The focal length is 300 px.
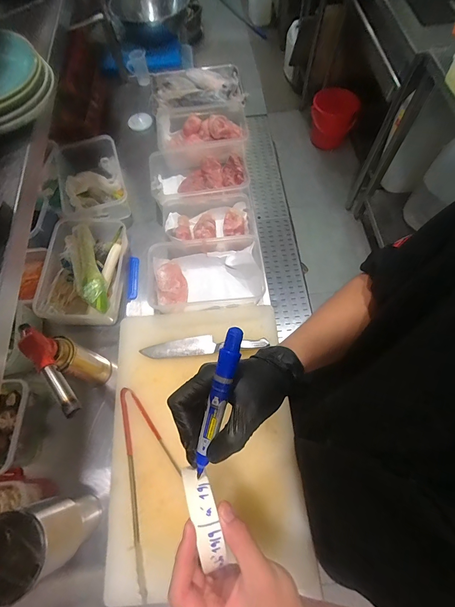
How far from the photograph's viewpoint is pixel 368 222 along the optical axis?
4.863 ft

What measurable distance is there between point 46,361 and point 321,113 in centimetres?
204.2

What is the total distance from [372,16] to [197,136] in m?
1.188

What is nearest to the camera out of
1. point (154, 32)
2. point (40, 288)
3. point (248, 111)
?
point (40, 288)

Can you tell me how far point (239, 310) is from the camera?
67.2 cm

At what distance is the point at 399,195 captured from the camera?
158.6cm

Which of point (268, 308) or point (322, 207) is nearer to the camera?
point (268, 308)

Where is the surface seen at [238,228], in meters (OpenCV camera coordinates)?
(0.027, -0.182, 0.731)

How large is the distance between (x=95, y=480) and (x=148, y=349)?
26.3 cm

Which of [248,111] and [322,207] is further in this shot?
[248,111]

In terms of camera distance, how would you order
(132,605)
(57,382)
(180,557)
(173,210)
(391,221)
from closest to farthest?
(180,557), (57,382), (132,605), (173,210), (391,221)

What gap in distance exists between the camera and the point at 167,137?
84.1 cm

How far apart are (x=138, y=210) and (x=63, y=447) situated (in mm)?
598

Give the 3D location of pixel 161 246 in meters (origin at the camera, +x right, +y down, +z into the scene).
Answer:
(-0.156, -0.134, 0.710)

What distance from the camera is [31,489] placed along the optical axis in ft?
1.779

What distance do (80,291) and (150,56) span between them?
98.2 cm

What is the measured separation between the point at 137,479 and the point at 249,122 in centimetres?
218.4

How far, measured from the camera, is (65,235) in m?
0.717

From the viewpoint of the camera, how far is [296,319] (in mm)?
1530

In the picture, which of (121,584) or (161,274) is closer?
(121,584)

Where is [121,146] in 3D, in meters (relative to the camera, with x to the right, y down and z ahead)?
(-0.328, -0.482, 0.922)

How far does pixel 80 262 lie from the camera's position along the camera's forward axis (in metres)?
0.663

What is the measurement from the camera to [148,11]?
3.792 feet
